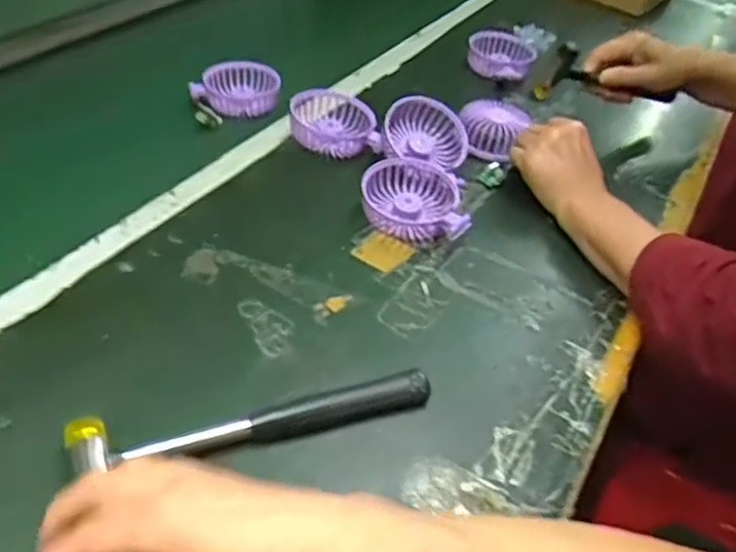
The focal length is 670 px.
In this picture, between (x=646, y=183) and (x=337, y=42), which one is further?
(x=337, y=42)

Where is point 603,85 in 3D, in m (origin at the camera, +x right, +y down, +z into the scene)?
(0.273, -0.221, 0.773)

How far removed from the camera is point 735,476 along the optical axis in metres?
0.672

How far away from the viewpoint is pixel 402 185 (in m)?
0.651

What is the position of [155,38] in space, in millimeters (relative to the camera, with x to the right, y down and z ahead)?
(-329, -367, 1031)

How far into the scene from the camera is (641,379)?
0.666m

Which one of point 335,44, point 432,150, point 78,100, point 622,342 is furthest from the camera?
point 335,44

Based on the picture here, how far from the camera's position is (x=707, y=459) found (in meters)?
0.674

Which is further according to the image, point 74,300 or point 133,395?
point 74,300

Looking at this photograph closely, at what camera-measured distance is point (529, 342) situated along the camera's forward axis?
21.99 inches

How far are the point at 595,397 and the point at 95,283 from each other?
1.313 ft

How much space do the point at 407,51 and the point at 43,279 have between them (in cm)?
56.2

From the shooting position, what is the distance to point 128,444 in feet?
1.420

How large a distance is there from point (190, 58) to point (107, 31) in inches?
4.87

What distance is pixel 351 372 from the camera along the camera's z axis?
49.2cm

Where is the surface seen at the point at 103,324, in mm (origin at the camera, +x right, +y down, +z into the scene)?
(-197, 36, 495)

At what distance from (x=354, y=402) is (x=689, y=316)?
26.2 cm

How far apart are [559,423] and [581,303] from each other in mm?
148

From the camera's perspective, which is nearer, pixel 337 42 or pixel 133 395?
pixel 133 395

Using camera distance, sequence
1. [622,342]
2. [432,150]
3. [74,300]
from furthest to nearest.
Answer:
[432,150], [622,342], [74,300]

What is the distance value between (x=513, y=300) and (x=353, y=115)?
0.283m

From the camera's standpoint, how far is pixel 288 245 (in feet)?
1.950

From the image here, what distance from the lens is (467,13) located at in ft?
3.219
